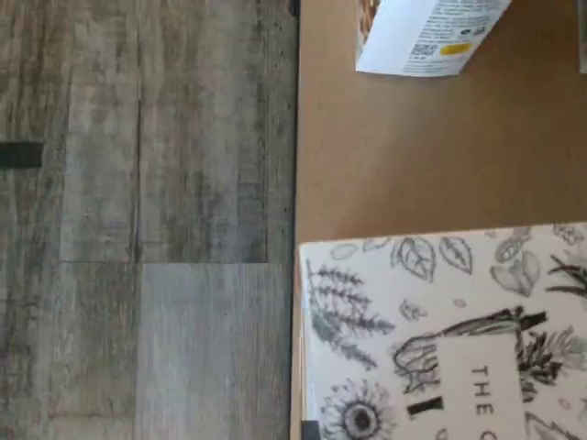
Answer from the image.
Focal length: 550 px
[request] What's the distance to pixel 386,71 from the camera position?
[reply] ~30.7 centimeters.
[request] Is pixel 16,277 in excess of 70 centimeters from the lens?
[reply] No.
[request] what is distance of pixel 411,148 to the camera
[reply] ~30.6 centimeters.
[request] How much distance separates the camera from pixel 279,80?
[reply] ~38.8 centimeters.
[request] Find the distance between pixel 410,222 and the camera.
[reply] ~30.0 centimeters.
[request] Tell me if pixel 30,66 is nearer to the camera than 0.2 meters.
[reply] No.
